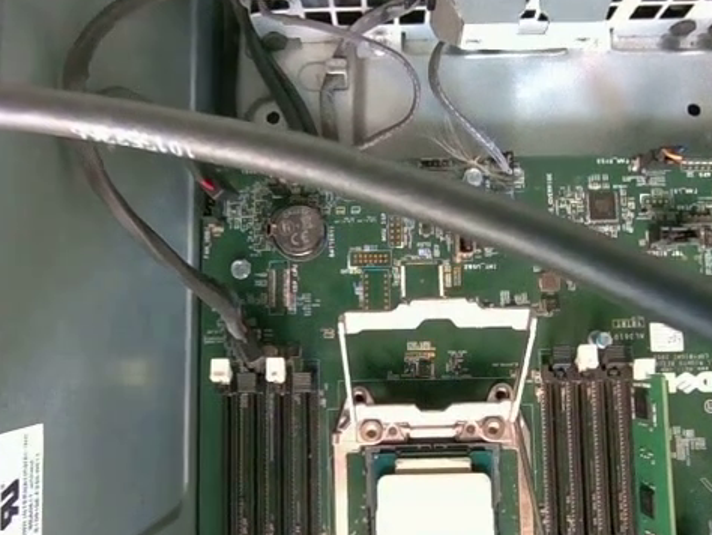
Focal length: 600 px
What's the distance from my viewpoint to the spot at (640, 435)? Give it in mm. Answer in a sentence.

That's 209 millimetres.

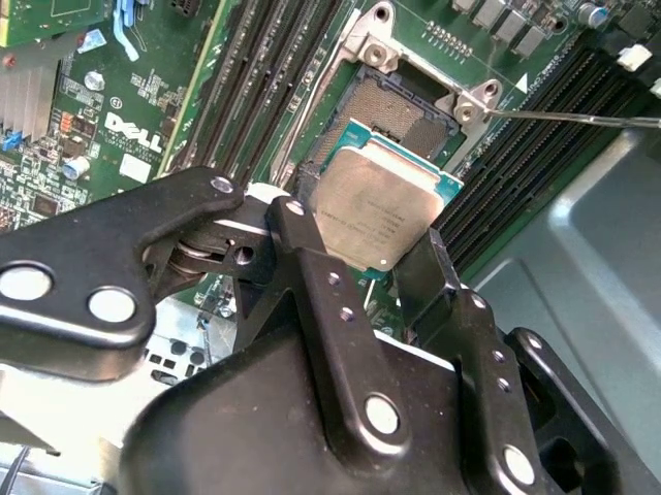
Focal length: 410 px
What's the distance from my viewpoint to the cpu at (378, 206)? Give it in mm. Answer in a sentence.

That's 142 millimetres.

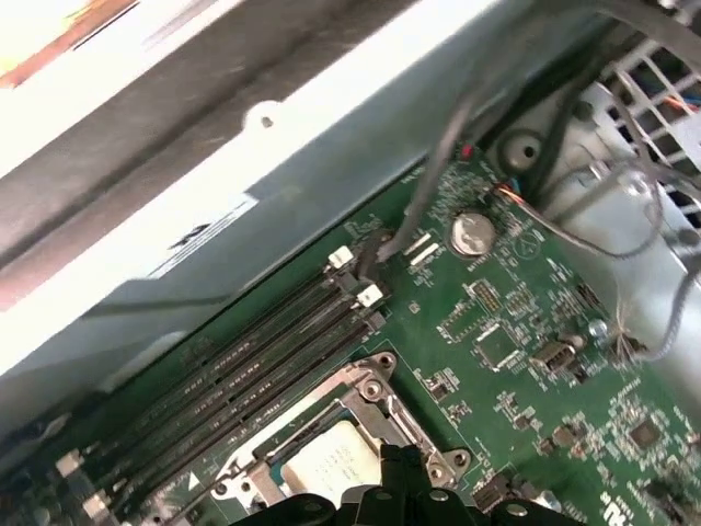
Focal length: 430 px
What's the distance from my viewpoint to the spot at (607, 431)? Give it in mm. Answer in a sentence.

That's 198 millimetres.

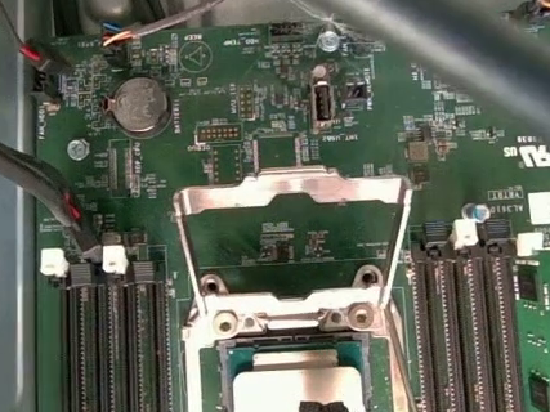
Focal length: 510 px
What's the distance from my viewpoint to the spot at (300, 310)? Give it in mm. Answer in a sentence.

That's 175 millimetres.

